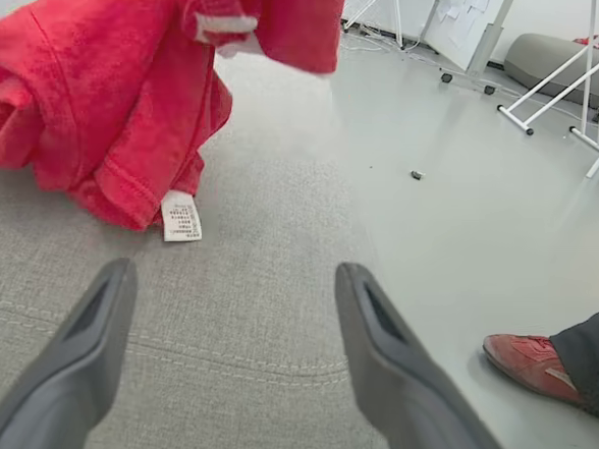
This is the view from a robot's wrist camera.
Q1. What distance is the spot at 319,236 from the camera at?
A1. 13.0 inches

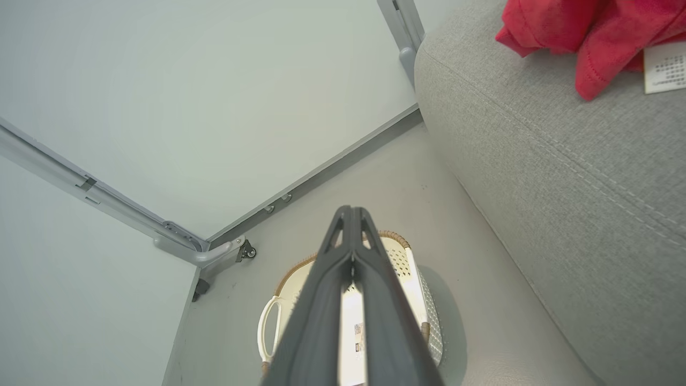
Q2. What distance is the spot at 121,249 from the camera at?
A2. 27.7 inches

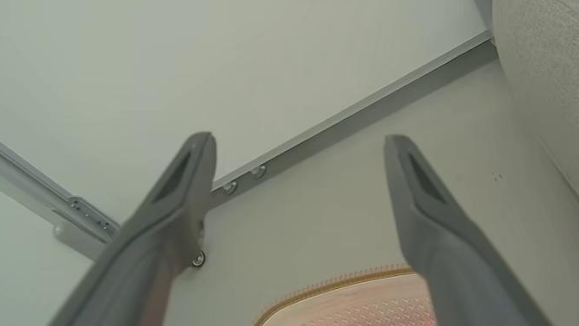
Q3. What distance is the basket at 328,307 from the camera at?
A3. 20.2 inches

